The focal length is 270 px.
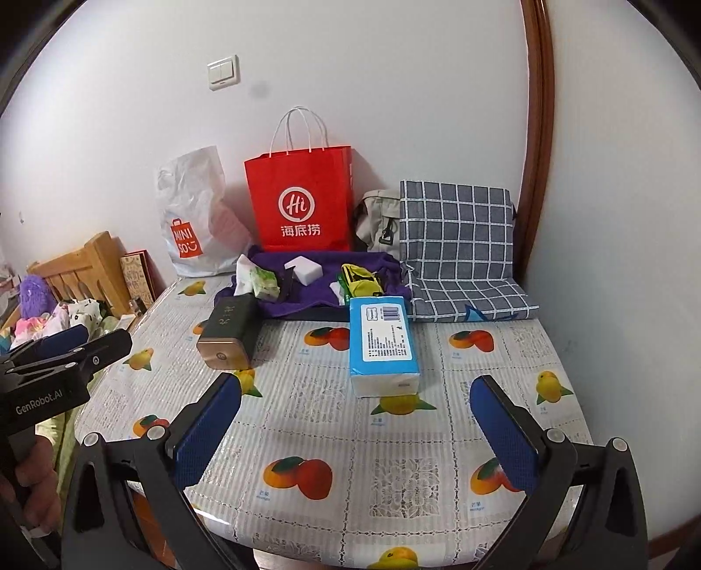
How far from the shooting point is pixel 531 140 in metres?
0.508

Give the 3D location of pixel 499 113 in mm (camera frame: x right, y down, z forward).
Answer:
(365, -473, 497)

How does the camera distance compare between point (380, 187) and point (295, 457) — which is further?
point (380, 187)

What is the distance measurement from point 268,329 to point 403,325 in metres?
0.248

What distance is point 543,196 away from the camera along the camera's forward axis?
1.848 ft

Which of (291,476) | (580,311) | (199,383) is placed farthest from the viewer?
(580,311)

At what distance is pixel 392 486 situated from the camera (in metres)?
0.252

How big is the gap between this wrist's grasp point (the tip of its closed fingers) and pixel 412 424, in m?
0.239

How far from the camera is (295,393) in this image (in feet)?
1.198

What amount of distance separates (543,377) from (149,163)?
1134 mm

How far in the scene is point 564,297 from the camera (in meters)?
0.512

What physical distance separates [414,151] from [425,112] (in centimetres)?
10.7

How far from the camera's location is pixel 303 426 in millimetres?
320

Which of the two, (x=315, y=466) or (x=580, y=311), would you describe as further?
(x=580, y=311)

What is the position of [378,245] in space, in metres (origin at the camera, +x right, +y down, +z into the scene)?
(0.052, -0.124, 0.620)

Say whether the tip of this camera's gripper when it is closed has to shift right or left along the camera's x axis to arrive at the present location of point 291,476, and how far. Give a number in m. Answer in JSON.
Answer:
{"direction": "left", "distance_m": 0.078}

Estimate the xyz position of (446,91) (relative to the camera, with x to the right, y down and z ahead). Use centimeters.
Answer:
(21.7, -49.9, 48.4)

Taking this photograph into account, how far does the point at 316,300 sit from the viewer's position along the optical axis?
534 millimetres

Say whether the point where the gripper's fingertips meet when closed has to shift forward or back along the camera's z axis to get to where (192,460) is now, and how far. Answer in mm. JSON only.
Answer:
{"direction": "back", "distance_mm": 66}

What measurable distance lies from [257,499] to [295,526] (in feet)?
0.183

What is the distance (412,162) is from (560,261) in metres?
0.452

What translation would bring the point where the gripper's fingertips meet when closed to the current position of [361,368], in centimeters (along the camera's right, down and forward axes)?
(0.6, 5.1, 20.2)

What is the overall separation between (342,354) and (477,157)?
1.927 feet

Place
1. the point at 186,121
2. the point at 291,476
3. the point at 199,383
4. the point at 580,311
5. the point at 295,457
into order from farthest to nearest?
the point at 186,121
the point at 580,311
the point at 199,383
the point at 295,457
the point at 291,476

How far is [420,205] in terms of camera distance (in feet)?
1.698

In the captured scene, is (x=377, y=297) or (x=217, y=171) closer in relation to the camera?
(x=377, y=297)

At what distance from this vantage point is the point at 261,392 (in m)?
0.367
